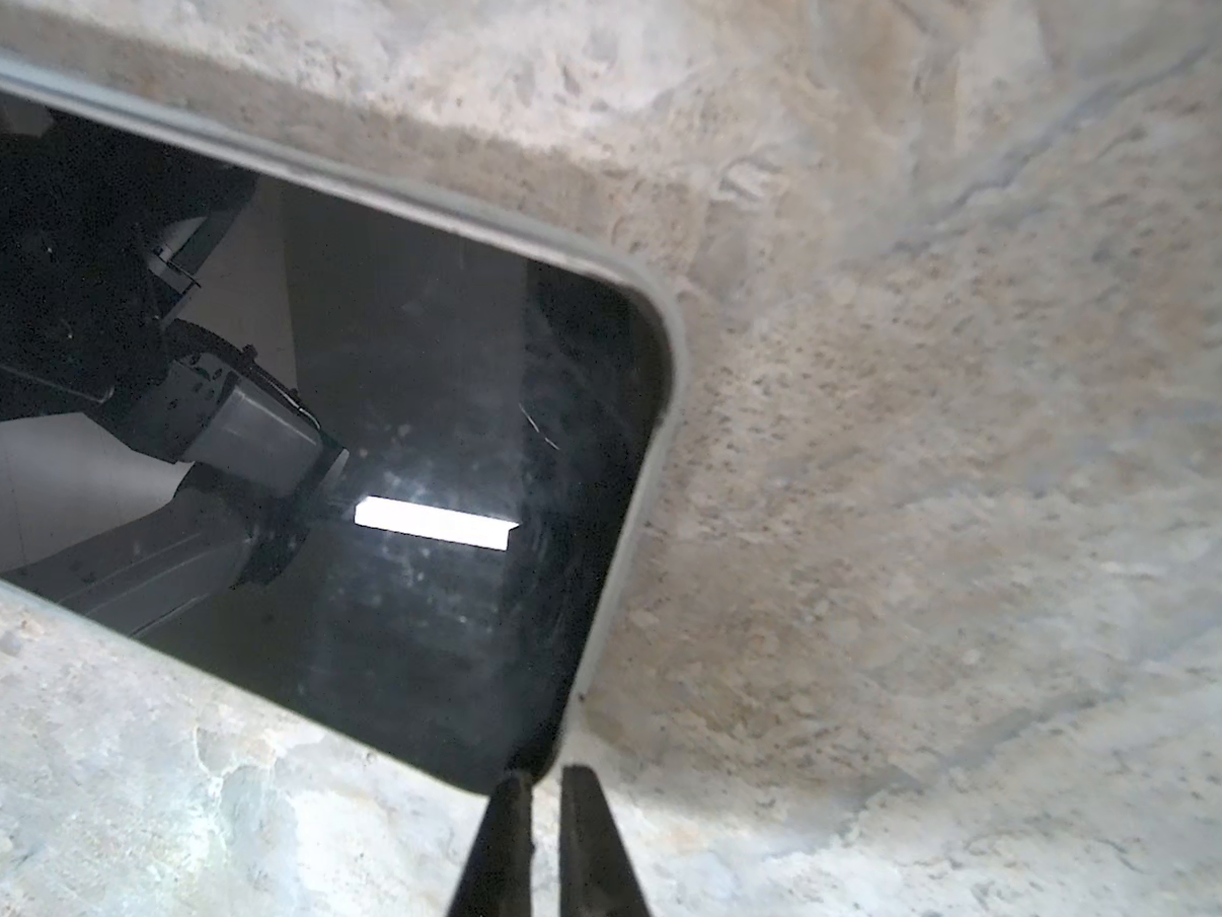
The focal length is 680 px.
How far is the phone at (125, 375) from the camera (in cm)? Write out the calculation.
True size ≈ 8.1 cm
Endpoints: (48, 602), (211, 124)
Apparent size = √((211 - 48)² + (602 - 124)²) = 505 px
Distance from the camera = focal length × true size / apparent size = 680 × 8.1 / 505 = 10.9 cm
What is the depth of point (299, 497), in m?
0.105
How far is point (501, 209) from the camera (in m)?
0.093
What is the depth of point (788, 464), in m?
0.094
